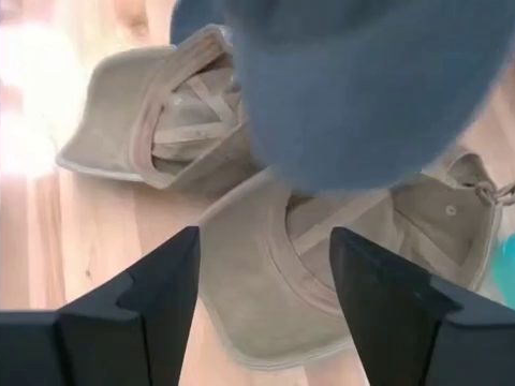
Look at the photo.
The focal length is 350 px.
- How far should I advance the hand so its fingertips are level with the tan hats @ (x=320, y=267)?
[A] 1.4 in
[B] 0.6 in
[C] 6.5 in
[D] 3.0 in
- [C]
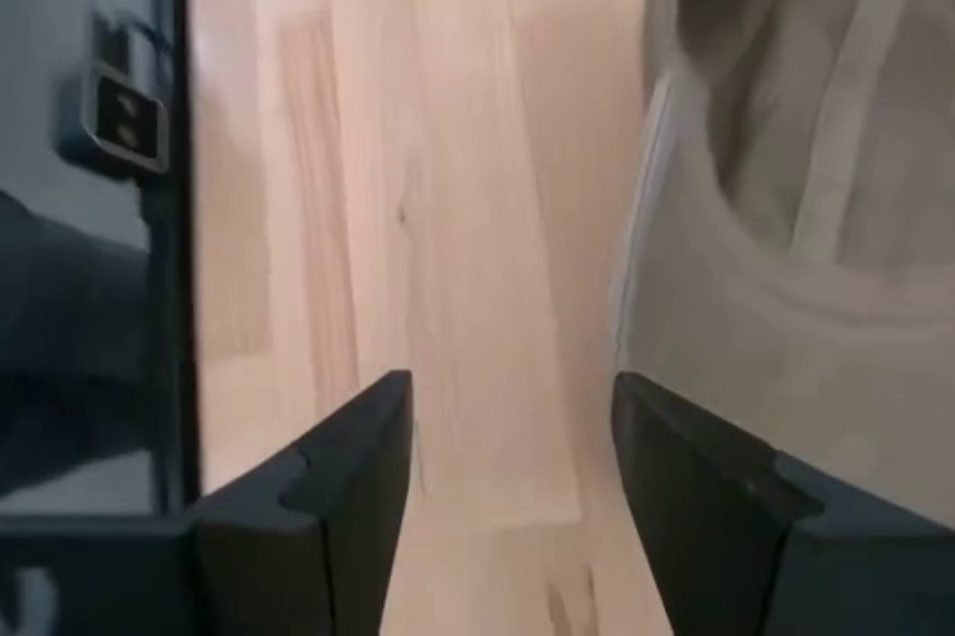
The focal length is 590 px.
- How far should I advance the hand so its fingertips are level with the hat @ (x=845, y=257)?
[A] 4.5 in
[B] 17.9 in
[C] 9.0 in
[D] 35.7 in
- [A]
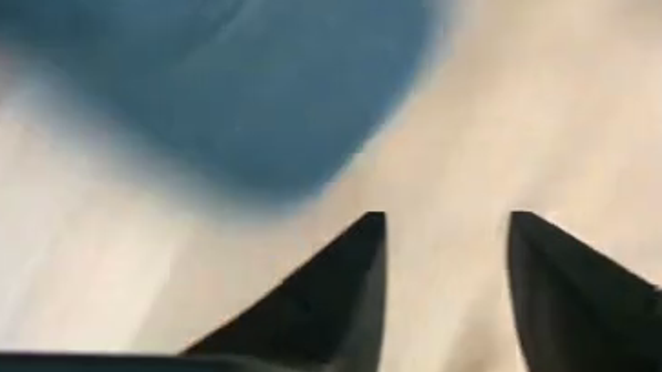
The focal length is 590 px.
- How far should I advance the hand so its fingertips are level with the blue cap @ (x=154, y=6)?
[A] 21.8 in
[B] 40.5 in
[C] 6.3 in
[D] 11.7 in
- [C]
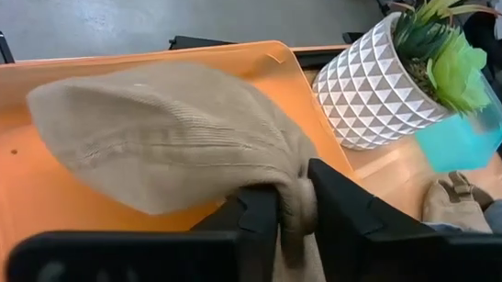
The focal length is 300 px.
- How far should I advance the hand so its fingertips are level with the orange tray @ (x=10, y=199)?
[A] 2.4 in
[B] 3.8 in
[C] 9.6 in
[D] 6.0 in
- [A]
